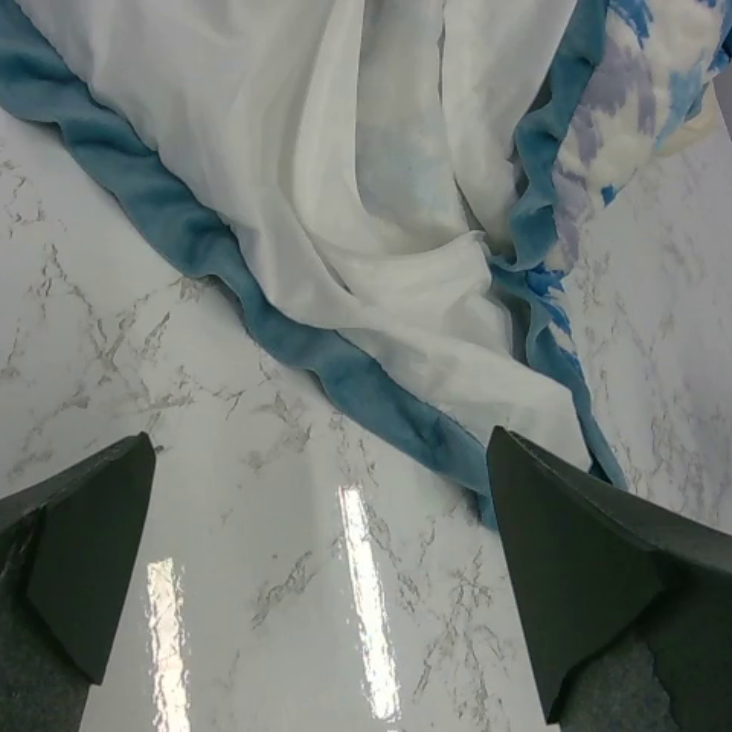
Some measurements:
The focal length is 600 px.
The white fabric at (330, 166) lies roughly 19.5 centimeters from the fingertips.
